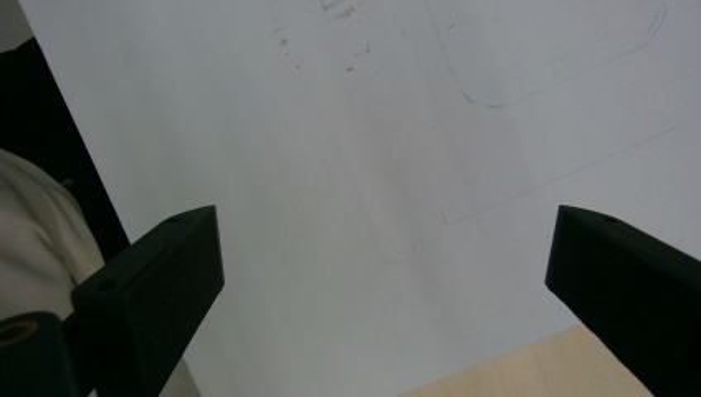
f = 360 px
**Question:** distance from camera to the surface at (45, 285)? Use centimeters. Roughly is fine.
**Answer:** ~36 cm

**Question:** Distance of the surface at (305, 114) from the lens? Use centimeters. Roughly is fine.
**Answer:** ~31 cm

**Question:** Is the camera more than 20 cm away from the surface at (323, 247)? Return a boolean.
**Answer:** True

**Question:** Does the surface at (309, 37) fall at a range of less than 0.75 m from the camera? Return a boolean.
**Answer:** True

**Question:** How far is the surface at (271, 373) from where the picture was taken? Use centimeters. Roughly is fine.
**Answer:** ~32 cm

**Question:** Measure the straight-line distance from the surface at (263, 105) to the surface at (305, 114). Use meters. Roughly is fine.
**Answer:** ~0.04 m

